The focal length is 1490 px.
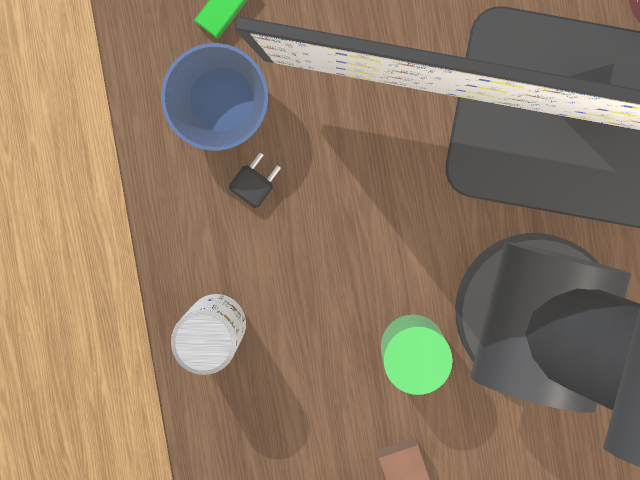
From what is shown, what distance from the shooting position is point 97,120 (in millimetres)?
2218

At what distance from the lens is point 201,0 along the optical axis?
1314 millimetres

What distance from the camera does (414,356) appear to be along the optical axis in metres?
1.24

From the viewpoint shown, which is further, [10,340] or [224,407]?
[10,340]

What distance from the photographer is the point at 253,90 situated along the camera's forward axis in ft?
4.29

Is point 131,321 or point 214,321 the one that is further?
point 131,321

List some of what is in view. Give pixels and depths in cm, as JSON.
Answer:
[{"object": "can", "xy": [208, 334], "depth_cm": 119.8}, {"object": "charger", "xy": [252, 184], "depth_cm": 130.1}]

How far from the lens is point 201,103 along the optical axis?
131.6 centimetres

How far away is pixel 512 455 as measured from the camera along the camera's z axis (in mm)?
1337

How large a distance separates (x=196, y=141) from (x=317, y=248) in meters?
0.16

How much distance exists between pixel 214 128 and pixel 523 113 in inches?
10.75

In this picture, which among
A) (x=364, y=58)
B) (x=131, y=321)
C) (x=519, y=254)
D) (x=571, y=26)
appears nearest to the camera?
(x=364, y=58)

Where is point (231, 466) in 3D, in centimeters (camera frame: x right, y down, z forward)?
(-8.0, 20.4, 134.1)

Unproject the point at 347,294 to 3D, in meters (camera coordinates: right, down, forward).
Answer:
(0.025, 0.049, 1.329)

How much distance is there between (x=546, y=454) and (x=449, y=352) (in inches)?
6.55

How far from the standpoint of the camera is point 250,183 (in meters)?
1.30

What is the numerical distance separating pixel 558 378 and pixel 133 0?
502mm

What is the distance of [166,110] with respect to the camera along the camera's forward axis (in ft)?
4.07
